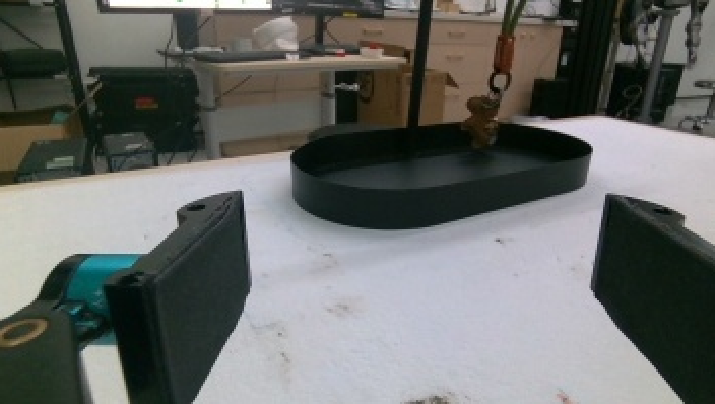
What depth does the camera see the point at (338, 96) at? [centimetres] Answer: About 221.5 centimetres
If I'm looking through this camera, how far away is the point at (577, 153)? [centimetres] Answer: About 44.0 centimetres
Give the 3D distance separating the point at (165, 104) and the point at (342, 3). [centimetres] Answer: About 101.8 centimetres
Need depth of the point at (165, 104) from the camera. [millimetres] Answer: About 2235 millimetres
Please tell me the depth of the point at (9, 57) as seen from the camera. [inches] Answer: About 94.4 inches
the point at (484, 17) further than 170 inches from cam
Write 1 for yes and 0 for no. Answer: 0
